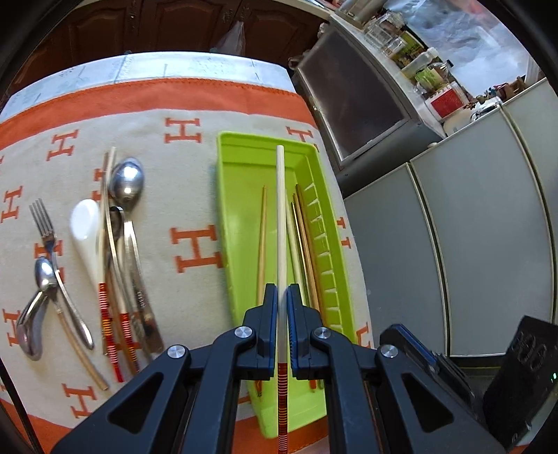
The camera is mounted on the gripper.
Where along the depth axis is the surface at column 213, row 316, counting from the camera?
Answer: roughly 189 mm
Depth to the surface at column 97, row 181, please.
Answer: roughly 165 mm
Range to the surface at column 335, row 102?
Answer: roughly 638 mm
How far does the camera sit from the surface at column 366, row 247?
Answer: roughly 657 mm
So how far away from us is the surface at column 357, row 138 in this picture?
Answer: roughly 594 mm
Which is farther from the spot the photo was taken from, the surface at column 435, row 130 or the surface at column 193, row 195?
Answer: the surface at column 435, row 130
